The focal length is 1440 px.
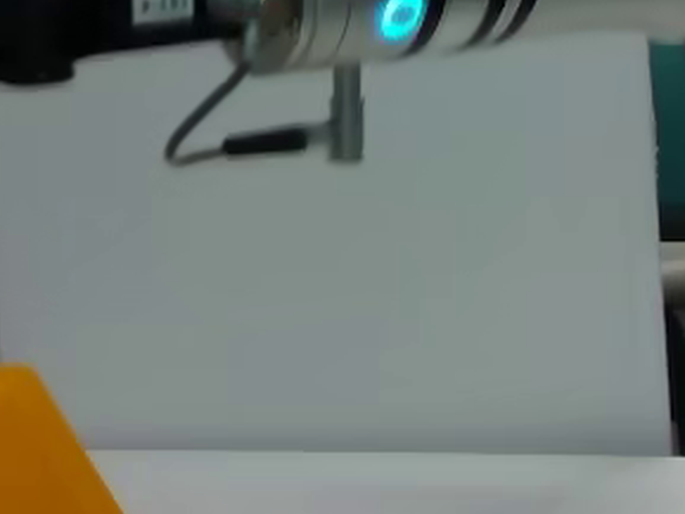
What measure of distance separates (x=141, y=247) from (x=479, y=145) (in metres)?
0.210

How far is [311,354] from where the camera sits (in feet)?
2.793

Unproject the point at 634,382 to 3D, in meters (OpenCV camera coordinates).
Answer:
(0.159, 0.068, 0.821)

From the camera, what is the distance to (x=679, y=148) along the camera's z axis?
72.75 inches

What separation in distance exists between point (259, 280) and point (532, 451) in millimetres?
181

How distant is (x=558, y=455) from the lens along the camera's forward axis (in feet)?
2.683

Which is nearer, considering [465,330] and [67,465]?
[67,465]

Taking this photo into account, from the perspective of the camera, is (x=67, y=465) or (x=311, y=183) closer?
(x=67, y=465)

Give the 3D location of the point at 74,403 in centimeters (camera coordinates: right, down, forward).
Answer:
(-16.5, 9.1, 88.5)

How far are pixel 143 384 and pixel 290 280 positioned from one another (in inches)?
4.48

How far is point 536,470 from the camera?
2.598 ft

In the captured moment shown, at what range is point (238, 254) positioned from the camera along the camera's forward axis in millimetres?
850

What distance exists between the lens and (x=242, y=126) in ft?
2.743

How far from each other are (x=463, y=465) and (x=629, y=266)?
5.58 inches

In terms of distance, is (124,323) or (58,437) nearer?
(58,437)

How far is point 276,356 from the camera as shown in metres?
0.856

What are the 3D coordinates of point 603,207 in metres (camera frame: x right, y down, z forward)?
(0.142, -0.028, 0.808)

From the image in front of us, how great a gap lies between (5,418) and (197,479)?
289 millimetres

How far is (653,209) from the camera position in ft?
2.641

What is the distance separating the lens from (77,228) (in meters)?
0.866

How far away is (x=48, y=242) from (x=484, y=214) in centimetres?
26.4
